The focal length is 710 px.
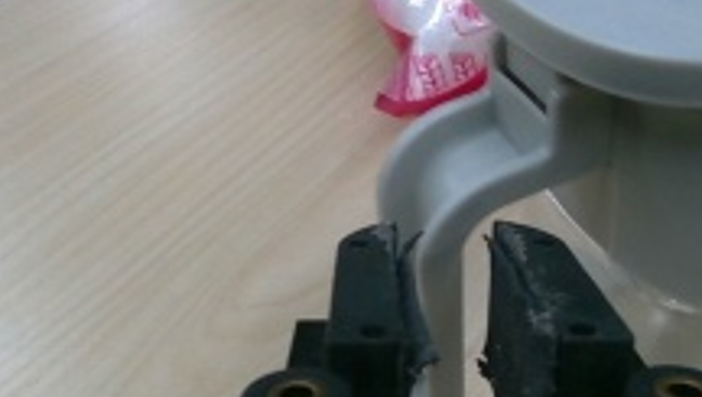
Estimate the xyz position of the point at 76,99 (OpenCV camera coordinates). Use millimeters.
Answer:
(-128, -46, 341)

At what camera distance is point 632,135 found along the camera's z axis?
0.280ft

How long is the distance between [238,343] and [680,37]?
0.164 meters

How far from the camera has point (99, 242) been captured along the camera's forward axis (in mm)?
256

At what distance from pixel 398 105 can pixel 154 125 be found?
0.123 m

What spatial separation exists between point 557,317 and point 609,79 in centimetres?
2.7

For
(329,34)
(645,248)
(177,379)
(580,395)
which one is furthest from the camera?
(329,34)

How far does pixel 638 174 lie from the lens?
88mm

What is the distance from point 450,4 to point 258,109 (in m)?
0.097

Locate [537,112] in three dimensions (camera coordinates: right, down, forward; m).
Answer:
(0.024, -0.011, 0.091)

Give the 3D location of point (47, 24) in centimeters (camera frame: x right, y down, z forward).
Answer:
(-17.4, -9.9, 41.8)

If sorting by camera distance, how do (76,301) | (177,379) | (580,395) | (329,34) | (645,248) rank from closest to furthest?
(580,395)
(645,248)
(177,379)
(76,301)
(329,34)

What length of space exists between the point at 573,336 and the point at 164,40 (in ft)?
1.099

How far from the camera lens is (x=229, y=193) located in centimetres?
26.4

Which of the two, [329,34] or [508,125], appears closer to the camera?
[508,125]

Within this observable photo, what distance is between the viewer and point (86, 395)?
20.4cm

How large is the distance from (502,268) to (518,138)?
19mm

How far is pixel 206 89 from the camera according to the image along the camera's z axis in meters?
0.325

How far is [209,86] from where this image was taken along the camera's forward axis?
0.327 m

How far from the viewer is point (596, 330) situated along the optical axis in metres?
0.075

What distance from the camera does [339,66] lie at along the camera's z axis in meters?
0.318

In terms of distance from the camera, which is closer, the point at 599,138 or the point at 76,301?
the point at 599,138

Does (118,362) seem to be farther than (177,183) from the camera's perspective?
No
